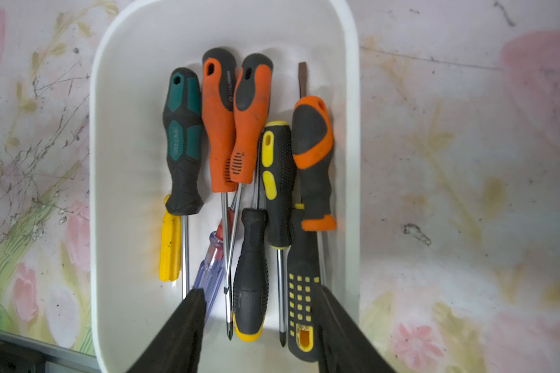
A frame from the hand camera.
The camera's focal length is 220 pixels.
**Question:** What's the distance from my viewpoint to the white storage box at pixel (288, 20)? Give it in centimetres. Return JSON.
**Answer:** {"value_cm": 14.0}

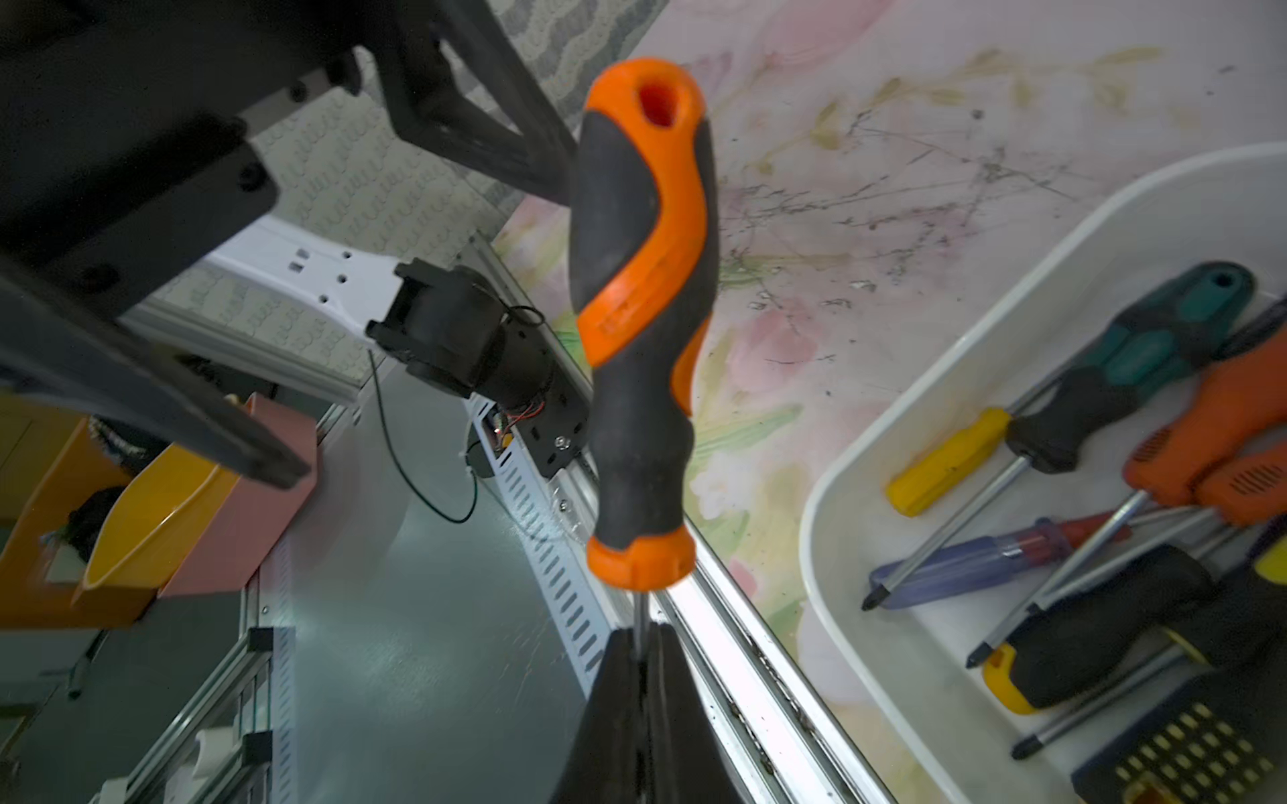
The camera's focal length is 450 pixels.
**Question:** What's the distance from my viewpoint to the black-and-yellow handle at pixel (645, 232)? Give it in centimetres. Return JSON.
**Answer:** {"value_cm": 6.6}

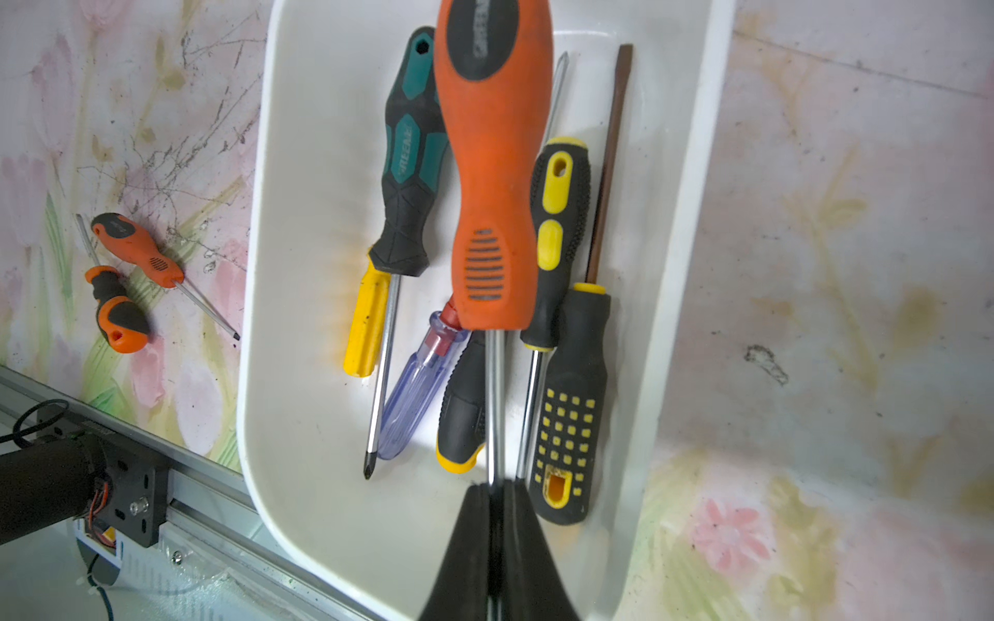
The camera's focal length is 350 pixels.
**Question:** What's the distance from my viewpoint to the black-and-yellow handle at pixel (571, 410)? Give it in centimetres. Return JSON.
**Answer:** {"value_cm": 14.2}

